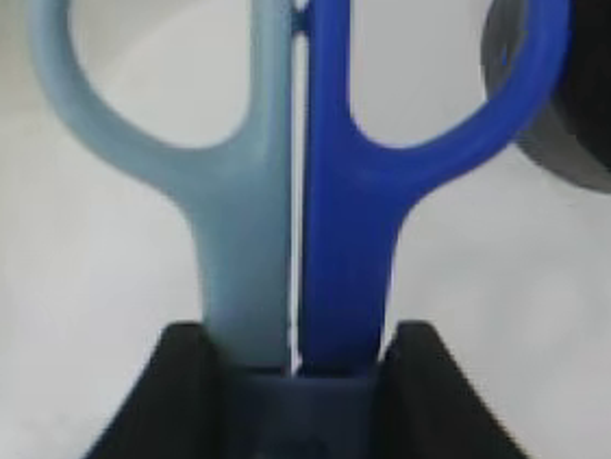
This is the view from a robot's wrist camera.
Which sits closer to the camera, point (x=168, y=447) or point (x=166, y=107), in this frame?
Point (x=168, y=447), by the look of it.

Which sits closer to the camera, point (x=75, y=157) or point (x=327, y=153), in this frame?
Point (x=327, y=153), by the look of it.

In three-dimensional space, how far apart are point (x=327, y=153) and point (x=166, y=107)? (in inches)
approx 8.2 inches

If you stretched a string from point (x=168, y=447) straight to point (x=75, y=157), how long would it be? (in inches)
About 8.9 inches, straight-line.

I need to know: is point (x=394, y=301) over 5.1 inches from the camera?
Yes

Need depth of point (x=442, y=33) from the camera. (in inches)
It's 11.6 inches away.

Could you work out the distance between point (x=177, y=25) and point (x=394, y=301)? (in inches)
Approximately 3.9 inches.

